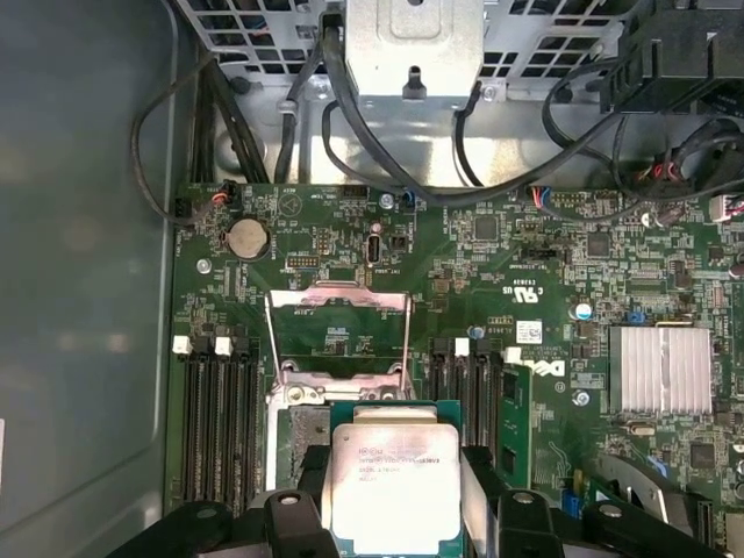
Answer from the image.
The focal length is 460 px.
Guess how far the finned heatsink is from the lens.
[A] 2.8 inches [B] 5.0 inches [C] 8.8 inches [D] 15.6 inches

C

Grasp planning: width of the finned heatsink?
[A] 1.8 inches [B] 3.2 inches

A

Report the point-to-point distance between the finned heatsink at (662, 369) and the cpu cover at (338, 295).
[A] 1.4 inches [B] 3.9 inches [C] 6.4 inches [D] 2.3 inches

C

